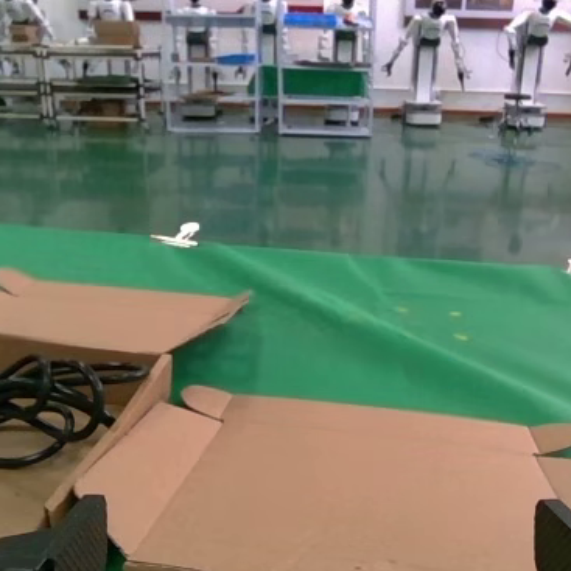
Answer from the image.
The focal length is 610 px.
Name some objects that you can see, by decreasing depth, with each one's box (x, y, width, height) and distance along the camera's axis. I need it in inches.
white metal rack: [160, 6, 103, 128]; 211.7 in
brown cardboard box: [9, 25, 31, 20]; 207.7 in
white metal rack: [42, 44, 118, 84]; 200.7 in
brown cardboard box: [93, 20, 47, 28]; 197.2 in

